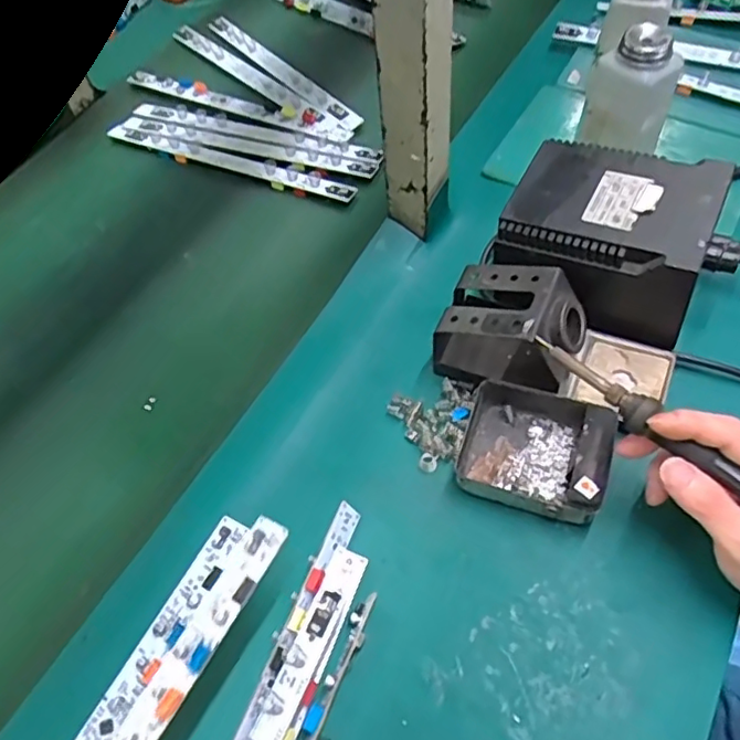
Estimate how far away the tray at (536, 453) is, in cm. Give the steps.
Opposite edges: (465, 434), (610, 471)
True size ≈ 10.0 cm
Size in pixels = √((610 − 465)² + (471 − 434)²) = 150 px
Focal length ≈ 640 px
Depth = focal length × true size ÷ size in pixels = 640 × 10.0 ÷ 150 = 42.7 cm
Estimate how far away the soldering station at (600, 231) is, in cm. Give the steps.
Opposite edges: (498, 228), (725, 267)
True size ≈ 17.5 cm
Size in pixels = √((725 − 498)² + (267 − 228)²) = 230 px
Depth = focal length × true size ÷ size in pixels = 640 × 17.5 ÷ 230 = 48.7 cm
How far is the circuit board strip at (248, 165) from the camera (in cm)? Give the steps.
Opposite edges: (108, 130), (354, 198)
True size ≈ 25.6 cm
Size in pixels = √((354 − 108)² + (198 − 130)²) = 255 px
Depth = focal length × true size ÷ size in pixels = 640 × 25.6 ÷ 255 = 64.3 cm
